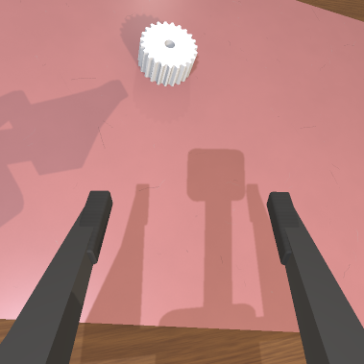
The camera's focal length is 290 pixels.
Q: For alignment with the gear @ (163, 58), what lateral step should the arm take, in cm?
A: About 2.1 centimeters to the left, I think.
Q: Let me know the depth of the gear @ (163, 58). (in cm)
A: Roughly 21.7 centimeters.
